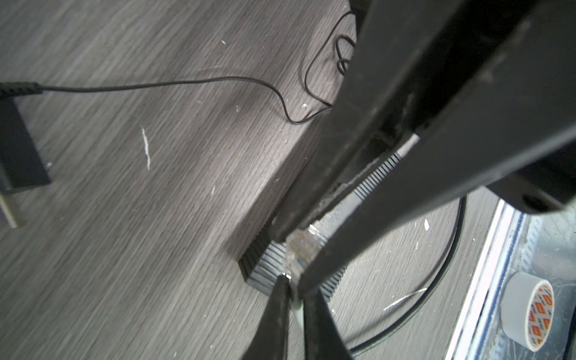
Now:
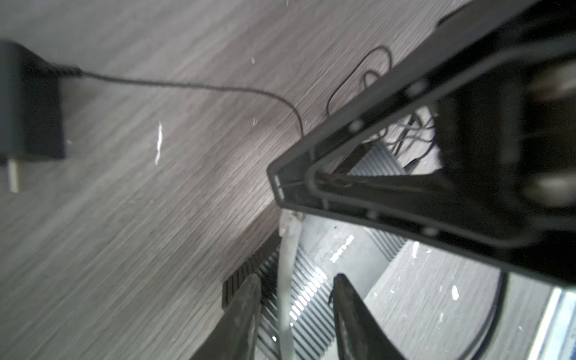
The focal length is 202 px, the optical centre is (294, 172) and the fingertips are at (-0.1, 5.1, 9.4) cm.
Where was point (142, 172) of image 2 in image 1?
[137, 180]
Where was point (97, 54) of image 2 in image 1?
[48, 60]
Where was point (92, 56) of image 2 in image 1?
[42, 63]
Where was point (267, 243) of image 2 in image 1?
[270, 220]
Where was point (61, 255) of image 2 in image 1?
[80, 272]
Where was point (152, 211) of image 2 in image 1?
[157, 215]
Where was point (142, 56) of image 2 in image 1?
[101, 54]
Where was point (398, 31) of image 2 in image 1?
out of view
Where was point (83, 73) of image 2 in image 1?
[43, 88]
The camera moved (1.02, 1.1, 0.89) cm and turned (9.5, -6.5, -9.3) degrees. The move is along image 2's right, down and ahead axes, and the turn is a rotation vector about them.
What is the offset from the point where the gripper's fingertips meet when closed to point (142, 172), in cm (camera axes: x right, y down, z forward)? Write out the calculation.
In image 1: (137, 180)
Lens distortion: small
Corrected for the turn = (137, 180) rotated by (-9.5, 6.5, 9.3) degrees = (168, 190)
Parallax in x = 168 − 142 = 26 px
Pixels from centre = 168 − 294 = -126 px
Depth = (focal length × move right − pixels from centre × move ahead) ÷ parallax = (202 × 1.02 − (-126) × 0.89) ÷ 26 = (206.04 − (-112.14)) ÷ 26 = 318.18 ÷ 26 = 12.2 cm
Right of the camera = (x − centre x) × depth ÷ focal length = (142 − 294) × 12.2 ÷ 202 = -9.2 cm
Down from the camera = (y − centre y) × depth ÷ focal length = (172 − 172) × 12.2 ÷ 202 = 0.0 cm
From the fingertips = (right, down, depth) − fingertips = (-9.2, 0.0, 12.2) − (-0.1, 5.1, 9.4) = (-9.1, -5.1, 2.8) cm
Is that point where the fingertips would close? no
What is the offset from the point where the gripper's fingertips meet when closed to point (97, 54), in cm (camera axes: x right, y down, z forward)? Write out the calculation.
In image 1: (48, 60)
Lens distortion: small
Corrected for the turn = (48, 60) rotated by (-9.5, 6.5, 9.3) degrees = (128, 81)
Parallax in x = 128 − 97 = 31 px
Pixels from centre = 128 − 294 = -166 px
Depth = (focal length × move right − pixels from centre × move ahead) ÷ parallax = (202 × 1.02 − (-166) × 0.89) ÷ 31 = (206.04 − (-147.74)) ÷ 31 = 353.78 ÷ 31 = 11.4 cm
Right of the camera ≈ -11.2 cm
Down from the camera ≈ -6.2 cm
From the fingertips = (right, down, depth) − fingertips = (-11.2, -6.2, 11.4) − (-0.1, 5.1, 9.4) = (-11.1, -11.3, 2.0) cm
Is that point where the fingertips would close? no
